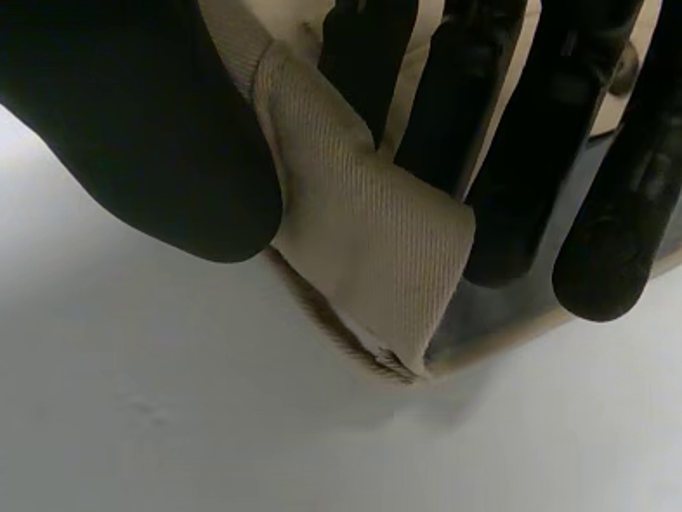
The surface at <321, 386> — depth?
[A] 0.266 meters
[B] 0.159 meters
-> [B]
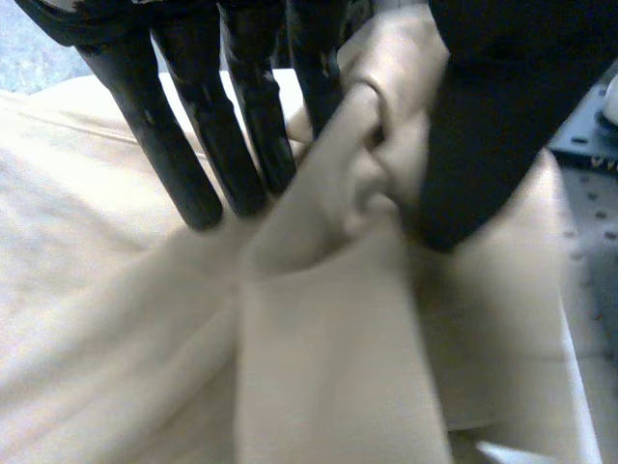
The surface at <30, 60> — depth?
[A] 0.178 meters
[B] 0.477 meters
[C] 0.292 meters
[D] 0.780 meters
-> [D]
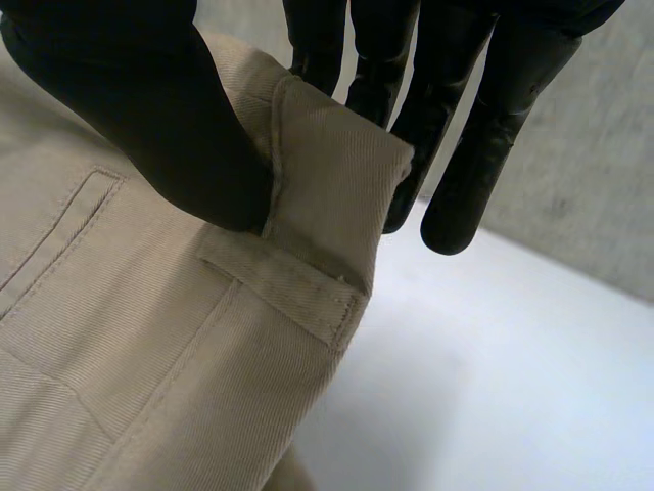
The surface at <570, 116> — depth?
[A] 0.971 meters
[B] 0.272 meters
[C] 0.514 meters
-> [C]
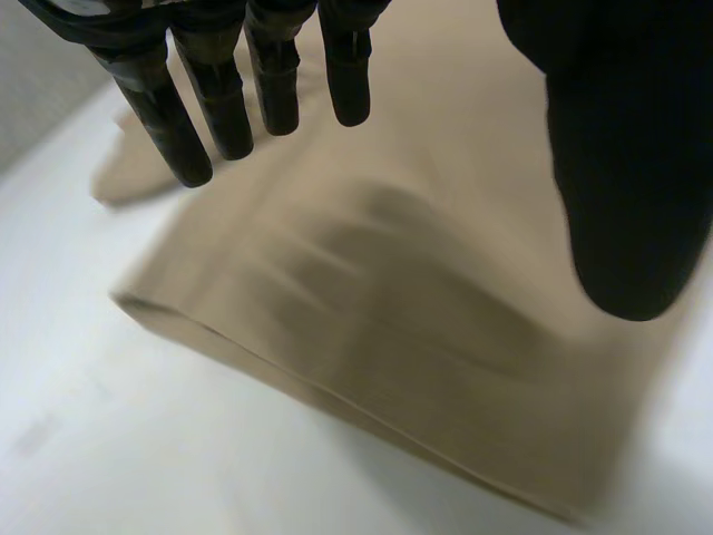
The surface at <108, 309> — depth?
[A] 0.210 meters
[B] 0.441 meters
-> [B]
